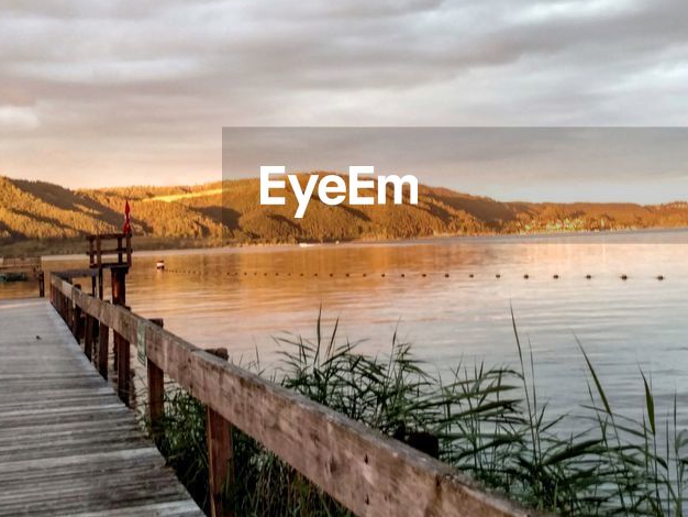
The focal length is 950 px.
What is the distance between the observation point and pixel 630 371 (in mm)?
19328

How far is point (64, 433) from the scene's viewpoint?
829 cm

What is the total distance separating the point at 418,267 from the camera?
72.6m

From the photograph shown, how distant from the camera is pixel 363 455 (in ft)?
9.77

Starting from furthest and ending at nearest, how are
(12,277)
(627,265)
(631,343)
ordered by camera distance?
(627,265), (12,277), (631,343)

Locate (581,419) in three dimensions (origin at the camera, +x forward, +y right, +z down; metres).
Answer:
(14.43, 3.65, 2.47)

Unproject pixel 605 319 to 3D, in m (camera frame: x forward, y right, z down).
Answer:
(30.61, 8.56, 2.02)

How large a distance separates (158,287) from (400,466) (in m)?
59.9

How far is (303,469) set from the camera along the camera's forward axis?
11.9 ft

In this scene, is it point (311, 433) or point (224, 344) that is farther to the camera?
point (224, 344)

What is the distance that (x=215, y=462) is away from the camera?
5.63 m

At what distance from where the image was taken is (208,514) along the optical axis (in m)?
6.90

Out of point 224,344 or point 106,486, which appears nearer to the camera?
point 106,486

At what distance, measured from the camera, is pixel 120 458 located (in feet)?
23.8

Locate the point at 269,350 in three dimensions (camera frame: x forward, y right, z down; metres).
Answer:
(24.25, -1.81, 2.28)

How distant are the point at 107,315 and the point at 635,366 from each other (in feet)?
42.0

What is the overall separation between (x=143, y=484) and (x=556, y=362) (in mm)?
16348

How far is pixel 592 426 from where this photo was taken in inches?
535

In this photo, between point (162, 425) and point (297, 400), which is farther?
point (162, 425)

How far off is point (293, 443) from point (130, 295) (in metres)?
51.6

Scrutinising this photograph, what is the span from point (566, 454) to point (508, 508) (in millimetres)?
2796

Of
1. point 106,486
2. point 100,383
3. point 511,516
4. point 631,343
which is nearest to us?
point 511,516

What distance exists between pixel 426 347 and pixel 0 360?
12.7m
